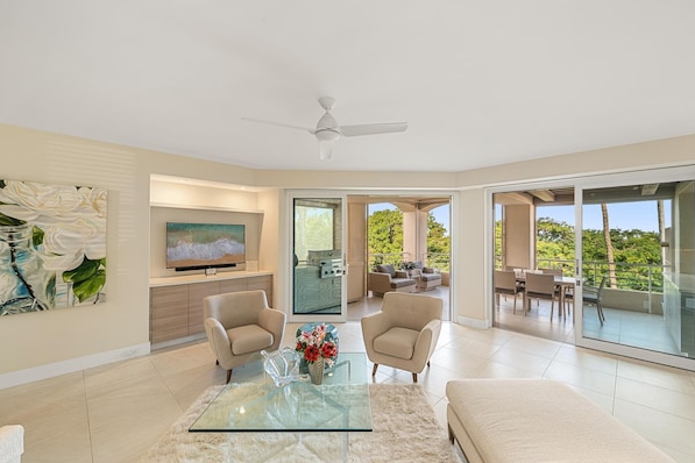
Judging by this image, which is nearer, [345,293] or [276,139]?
[276,139]

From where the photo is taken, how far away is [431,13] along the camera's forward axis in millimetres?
1486

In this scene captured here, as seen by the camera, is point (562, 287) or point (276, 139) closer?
point (276, 139)

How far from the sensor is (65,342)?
3363 millimetres

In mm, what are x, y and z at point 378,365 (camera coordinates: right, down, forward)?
(374, 1568, 3501)

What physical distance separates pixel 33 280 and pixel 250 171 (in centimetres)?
291

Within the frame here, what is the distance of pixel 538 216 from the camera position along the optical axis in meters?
8.11

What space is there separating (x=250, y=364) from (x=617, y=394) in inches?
149

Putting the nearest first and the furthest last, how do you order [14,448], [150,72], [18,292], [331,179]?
1. [14,448]
2. [150,72]
3. [18,292]
4. [331,179]

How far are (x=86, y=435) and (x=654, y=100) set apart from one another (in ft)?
16.8

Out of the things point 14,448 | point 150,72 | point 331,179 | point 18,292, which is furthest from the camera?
point 331,179

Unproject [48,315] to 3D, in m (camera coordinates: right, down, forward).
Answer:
(-3.19, 0.90, 3.28)

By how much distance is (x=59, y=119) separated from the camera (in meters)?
2.97

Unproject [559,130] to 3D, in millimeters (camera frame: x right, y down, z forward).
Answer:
(2188, -1036, 3082)

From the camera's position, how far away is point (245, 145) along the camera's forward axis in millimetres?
3760

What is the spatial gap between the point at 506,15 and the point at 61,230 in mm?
4410

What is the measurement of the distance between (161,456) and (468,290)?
15.0 feet

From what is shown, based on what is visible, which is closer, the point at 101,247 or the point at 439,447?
the point at 439,447

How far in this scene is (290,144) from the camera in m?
3.65

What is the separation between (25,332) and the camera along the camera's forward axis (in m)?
3.16

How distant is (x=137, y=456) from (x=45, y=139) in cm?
329

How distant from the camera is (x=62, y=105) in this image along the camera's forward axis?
2655mm

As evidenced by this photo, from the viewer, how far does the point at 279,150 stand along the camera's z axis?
3.93m
